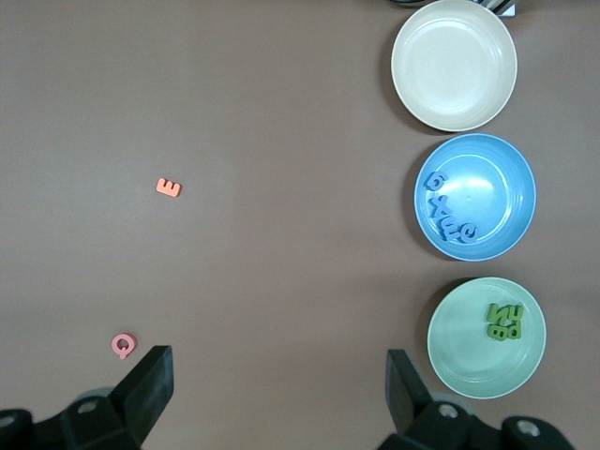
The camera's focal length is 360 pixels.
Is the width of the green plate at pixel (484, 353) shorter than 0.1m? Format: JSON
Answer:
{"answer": false}
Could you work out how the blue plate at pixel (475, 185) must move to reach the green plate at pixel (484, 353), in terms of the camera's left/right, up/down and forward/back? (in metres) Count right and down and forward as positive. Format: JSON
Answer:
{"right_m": 0.021, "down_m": 0.276, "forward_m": 0.013}
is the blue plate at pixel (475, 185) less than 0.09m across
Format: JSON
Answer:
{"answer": false}
